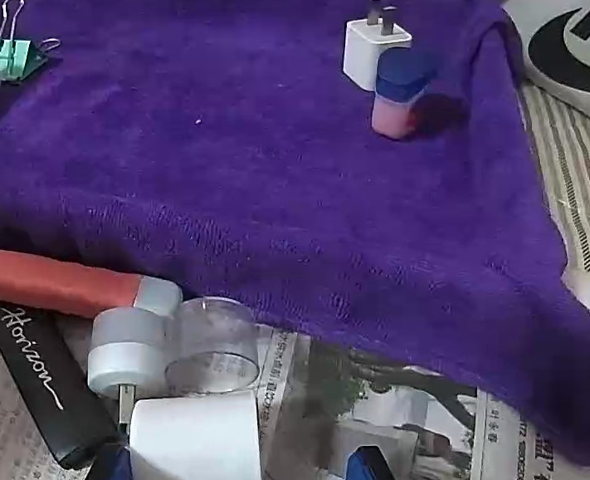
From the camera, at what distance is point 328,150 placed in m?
0.213

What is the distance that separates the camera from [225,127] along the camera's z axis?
222 millimetres

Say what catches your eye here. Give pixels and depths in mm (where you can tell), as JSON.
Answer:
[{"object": "clear cup", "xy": [214, 344]}, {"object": "black Horizon case", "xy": [44, 377], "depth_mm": 134}, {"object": "grey-white cap", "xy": [127, 352], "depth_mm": 130}, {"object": "white cap", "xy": [202, 448], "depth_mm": 108}]

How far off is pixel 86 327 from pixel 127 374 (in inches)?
1.50

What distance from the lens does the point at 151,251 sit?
0.147 meters

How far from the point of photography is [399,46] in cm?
21.5

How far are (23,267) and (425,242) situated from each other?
13.8 centimetres

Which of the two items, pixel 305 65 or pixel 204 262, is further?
pixel 305 65

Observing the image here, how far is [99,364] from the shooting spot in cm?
12.8

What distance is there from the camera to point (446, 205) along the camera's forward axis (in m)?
0.194

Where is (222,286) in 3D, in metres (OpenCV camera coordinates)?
(-0.022, 0.014, 0.151)

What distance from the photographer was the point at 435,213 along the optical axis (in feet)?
0.627

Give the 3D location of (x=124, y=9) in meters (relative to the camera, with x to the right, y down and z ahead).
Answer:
(-0.103, -0.151, 0.290)

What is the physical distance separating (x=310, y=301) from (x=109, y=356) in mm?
59

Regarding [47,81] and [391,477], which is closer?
[391,477]

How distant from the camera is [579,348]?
4.76 inches

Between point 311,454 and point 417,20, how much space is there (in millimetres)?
234
